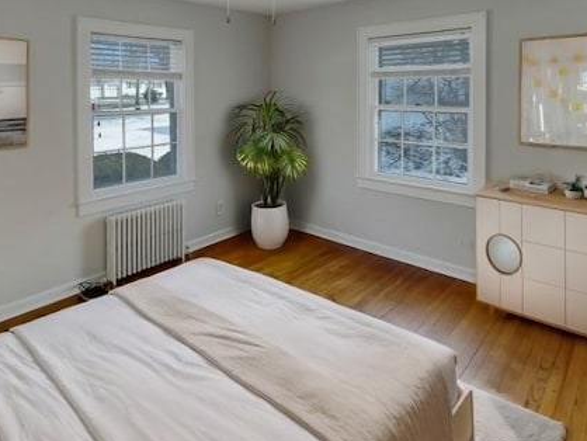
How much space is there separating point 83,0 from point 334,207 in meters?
3.08

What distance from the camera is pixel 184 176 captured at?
14.6 feet

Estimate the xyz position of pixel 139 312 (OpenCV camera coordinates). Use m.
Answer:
(-0.72, 0.43, 2.09)

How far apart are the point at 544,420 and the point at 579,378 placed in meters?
0.56

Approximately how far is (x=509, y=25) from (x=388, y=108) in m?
1.21

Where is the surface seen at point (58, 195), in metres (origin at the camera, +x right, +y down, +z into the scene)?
(-1.85, -0.19, 3.42)

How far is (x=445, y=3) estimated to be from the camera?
3.89 metres

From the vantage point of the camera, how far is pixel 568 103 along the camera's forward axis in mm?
3433

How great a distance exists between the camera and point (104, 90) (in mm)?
3680

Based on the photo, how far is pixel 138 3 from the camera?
3.73 meters

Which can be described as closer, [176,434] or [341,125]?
[176,434]

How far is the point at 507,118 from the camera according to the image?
3756mm

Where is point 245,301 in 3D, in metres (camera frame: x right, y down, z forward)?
(-0.24, 0.39, 2.24)

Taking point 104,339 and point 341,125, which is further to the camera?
point 341,125

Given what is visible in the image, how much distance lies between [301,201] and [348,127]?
1.07 m

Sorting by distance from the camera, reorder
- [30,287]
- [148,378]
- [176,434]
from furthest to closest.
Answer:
[30,287] > [148,378] > [176,434]

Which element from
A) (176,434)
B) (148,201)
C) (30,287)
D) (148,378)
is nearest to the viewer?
(176,434)

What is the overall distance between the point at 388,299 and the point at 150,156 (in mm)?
2443

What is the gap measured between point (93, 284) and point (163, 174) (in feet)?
4.13

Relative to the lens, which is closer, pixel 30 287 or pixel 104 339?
pixel 104 339

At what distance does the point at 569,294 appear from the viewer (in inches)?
128

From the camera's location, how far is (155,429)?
138 centimetres

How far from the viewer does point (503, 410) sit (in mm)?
2509
